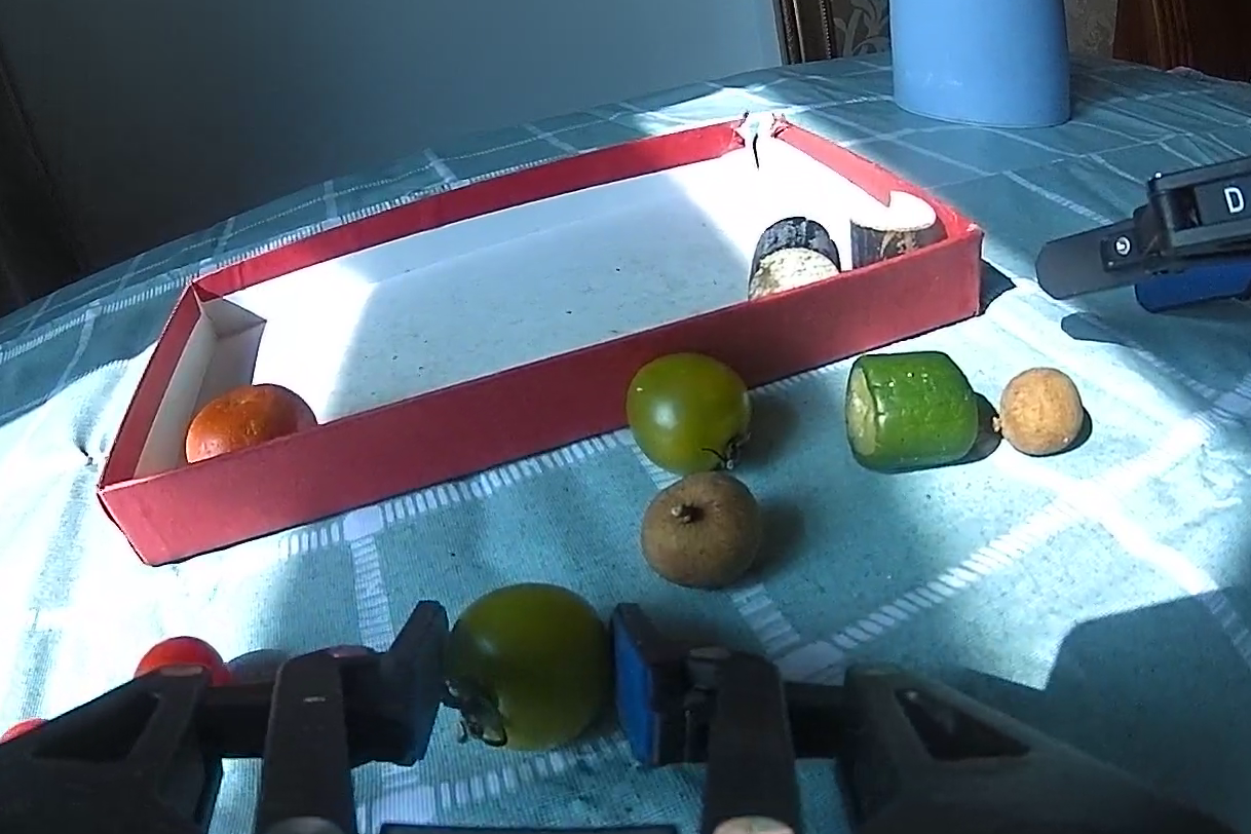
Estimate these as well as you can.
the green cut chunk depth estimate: 18.4 cm.
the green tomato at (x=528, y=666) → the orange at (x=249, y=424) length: 13.7 cm.
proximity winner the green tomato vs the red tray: The green tomato.
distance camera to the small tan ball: 17.6 cm.
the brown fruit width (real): 2.9 cm.
